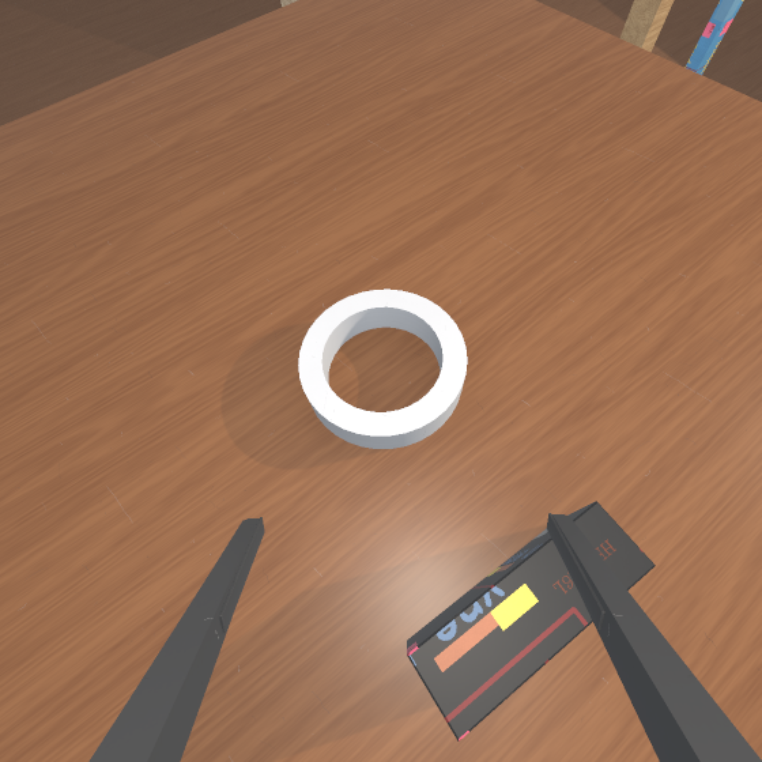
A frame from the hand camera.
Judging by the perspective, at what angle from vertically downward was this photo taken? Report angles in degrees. 27°
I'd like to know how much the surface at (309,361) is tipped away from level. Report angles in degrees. 0°
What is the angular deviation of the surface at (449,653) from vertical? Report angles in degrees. 90°
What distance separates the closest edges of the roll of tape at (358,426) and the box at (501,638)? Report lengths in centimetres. 8.1 cm
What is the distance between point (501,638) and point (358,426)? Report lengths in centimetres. 12.5 cm
